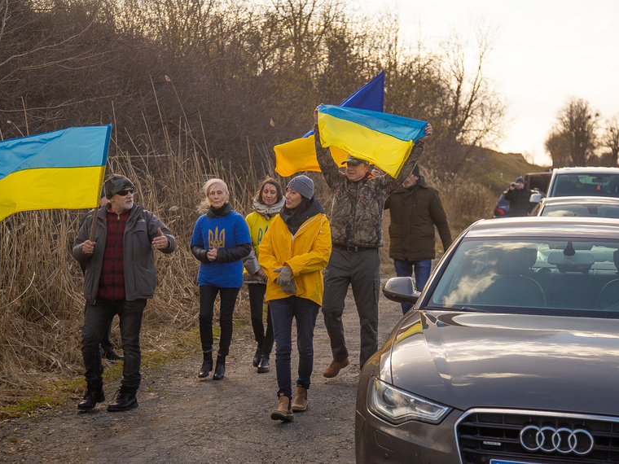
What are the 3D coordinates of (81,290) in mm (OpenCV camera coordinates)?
(-2674, 681, 8369)

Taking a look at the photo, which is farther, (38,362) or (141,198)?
(141,198)

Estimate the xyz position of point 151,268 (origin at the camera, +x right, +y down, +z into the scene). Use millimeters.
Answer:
(-1337, 306, 6036)

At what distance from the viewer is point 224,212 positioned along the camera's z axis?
7133mm

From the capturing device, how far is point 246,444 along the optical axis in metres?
4.94

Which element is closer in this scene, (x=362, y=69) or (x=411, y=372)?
(x=411, y=372)

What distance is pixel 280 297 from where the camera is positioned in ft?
18.5

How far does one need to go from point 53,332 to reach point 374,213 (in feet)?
12.3

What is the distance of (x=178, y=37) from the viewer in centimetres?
1556

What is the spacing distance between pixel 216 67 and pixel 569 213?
8763mm

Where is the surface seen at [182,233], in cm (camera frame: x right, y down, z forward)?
(-197, 2, 1113)

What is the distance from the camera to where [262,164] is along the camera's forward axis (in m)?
14.7

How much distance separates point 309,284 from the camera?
5652 mm

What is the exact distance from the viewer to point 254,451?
4797 millimetres

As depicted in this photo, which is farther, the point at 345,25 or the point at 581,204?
the point at 345,25

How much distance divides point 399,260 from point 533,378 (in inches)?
209

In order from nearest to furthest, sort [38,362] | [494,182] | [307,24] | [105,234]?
[105,234] → [38,362] → [307,24] → [494,182]

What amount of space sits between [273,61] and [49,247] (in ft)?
38.2

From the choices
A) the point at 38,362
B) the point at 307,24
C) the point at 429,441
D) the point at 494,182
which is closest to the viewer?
the point at 429,441

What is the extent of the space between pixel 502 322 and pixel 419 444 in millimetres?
1058

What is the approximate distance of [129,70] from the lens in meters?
13.1

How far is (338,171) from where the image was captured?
22.1 ft

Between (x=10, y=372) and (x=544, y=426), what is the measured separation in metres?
5.32
